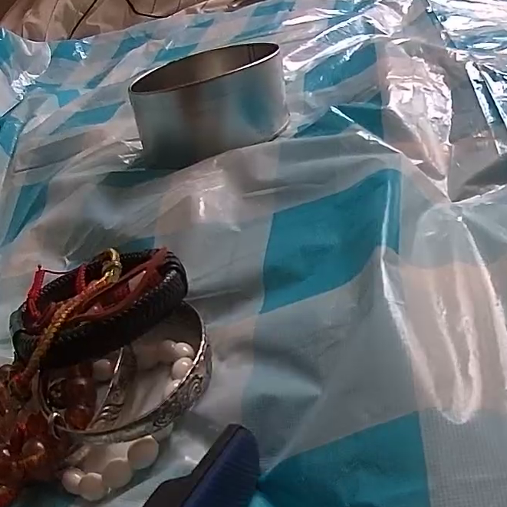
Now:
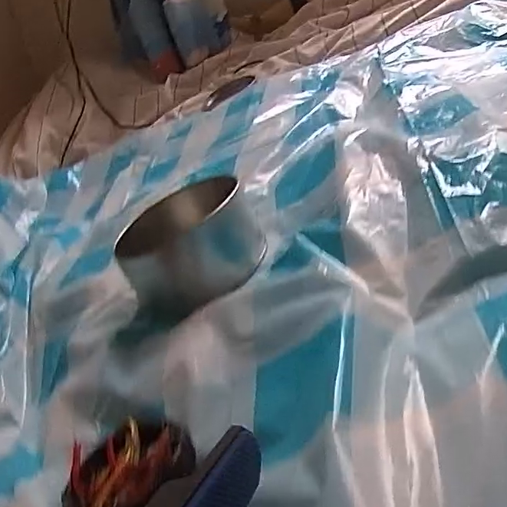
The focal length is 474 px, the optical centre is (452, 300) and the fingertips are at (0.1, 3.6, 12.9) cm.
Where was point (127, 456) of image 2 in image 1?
[106, 278]
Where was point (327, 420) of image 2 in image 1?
[372, 253]
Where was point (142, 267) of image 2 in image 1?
[158, 104]
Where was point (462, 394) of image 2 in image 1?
out of view
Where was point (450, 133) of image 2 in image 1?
[500, 55]
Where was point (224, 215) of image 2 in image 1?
[256, 75]
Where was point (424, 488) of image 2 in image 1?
[482, 335]
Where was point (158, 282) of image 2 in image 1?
[171, 125]
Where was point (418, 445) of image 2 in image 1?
[471, 294]
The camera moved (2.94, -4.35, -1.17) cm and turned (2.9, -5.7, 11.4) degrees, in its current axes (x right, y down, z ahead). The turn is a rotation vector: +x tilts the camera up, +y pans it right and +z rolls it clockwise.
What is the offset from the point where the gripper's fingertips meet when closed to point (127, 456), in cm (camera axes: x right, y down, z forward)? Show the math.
In image 1: (106, 278)
Lens distortion: too large to triangulate
Depth by eye ~ 16.1 cm
Right of the camera ~ -14.0 cm
Down from the camera ~ 6.7 cm
From the fingertips = (right, down, depth) - fingertips = (-14.0, 6.7, 16.1) - (0.1, 3.6, 12.9) = (-14.1, 3.1, 3.2) cm
Between the fingers? no
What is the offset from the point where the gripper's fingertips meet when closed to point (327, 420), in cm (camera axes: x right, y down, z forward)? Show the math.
In image 1: (372, 253)
Lens distortion: small
With the camera's turn undone = (372, 253) rotated by (-2.9, 5.7, -11.4) degrees = (415, 289)
Disparity in y = 289 - 420 = -131 px
Pixels from centre = 289 - 300 = -11 px
Depth = (focal length * move down - pixels from centre * move ahead) / disparity = (474 * (-4.35) - (-11) * (-1.17)) / (-131) = (-2061.9 - 12.87) / (-131) = -2074.77 / (-131) = 15.8 cm
Right of the camera ~ -4.4 cm
Down from the camera ~ 4.2 cm
From the fingertips = (right, down, depth) - fingertips = (-4.4, 4.2, 15.8) - (0.1, 3.6, 12.9) = (-4.5, 0.6, 2.9) cm
Between the fingers? no
